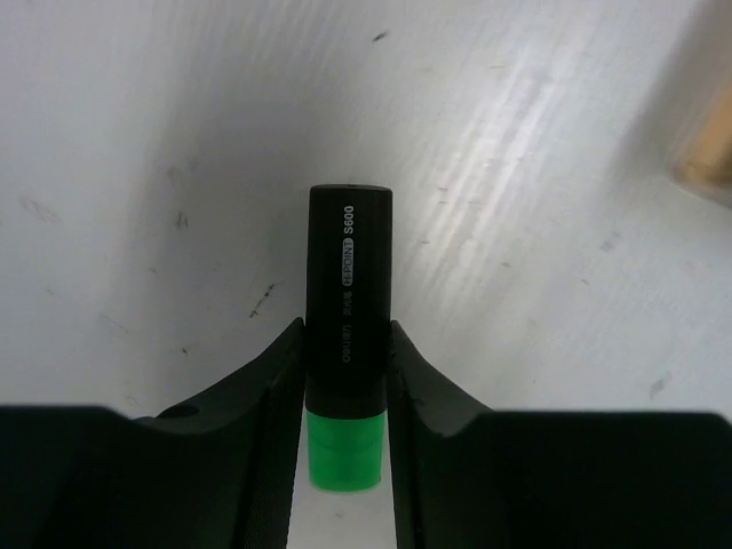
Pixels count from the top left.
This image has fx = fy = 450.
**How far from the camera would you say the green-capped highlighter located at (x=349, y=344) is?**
13.6 centimeters.

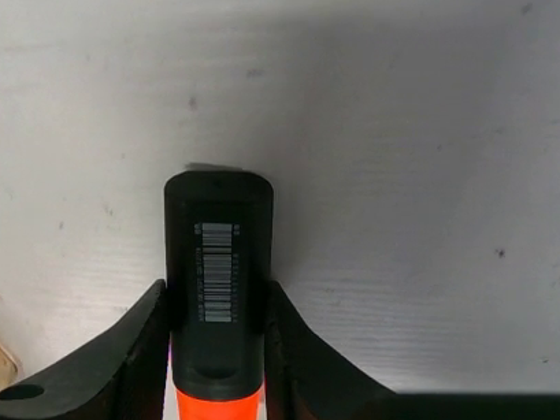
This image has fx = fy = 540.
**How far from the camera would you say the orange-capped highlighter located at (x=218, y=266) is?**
12.4 centimeters.

